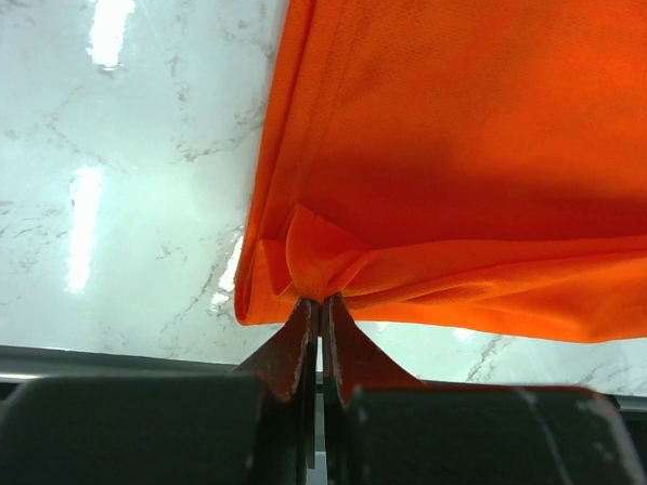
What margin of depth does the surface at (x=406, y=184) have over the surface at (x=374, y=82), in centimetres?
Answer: 3.4 cm.
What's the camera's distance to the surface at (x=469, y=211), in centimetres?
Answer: 19.7 cm.
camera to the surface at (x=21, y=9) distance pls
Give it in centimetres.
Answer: 11.7 cm.
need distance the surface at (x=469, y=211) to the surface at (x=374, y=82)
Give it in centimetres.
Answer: 8.2 cm.
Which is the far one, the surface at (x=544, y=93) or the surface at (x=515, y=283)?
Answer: The surface at (x=515, y=283).
